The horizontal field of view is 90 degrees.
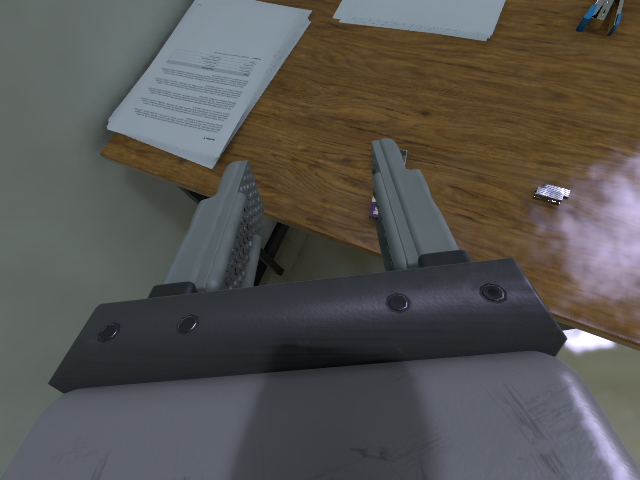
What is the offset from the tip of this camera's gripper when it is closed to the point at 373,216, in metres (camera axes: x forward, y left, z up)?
(0.210, -0.064, -0.003)

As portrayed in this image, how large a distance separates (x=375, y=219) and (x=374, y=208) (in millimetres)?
15

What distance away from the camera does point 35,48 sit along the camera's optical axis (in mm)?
398

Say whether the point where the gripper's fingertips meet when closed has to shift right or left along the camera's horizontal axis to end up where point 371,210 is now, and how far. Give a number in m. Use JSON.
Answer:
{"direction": "right", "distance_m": 0.062}

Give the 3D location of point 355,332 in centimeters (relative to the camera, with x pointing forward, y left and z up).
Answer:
(5.9, -0.7, -1.7)

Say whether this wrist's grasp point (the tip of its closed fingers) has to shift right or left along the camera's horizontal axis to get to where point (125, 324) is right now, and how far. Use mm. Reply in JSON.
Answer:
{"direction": "left", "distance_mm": 39}

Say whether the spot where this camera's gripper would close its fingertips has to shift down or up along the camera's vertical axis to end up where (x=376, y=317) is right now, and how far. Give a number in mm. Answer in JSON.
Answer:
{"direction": "down", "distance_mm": 44}

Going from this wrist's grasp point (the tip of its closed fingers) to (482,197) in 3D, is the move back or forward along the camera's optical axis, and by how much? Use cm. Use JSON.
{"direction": "forward", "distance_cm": 21.0}

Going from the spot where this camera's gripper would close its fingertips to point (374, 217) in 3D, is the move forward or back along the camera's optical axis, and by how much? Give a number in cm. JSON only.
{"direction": "forward", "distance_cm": 22.3}

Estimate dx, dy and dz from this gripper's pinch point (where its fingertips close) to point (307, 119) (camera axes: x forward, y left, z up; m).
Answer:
(0.293, 0.014, 0.139)

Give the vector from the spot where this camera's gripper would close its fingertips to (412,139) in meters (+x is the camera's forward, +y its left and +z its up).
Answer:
(0.253, -0.121, 0.098)

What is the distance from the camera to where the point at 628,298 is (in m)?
0.302

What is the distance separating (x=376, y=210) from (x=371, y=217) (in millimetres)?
14

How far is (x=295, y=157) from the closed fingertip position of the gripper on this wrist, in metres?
0.286

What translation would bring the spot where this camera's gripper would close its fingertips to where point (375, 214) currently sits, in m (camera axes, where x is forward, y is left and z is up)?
(0.211, -0.066, -0.001)

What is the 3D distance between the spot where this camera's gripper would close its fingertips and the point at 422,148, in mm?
291

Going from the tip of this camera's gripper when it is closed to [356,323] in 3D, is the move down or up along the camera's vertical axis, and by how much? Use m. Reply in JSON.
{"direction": "down", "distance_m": 0.046}

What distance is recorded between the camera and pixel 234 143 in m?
0.450

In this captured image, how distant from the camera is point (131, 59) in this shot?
0.510 metres
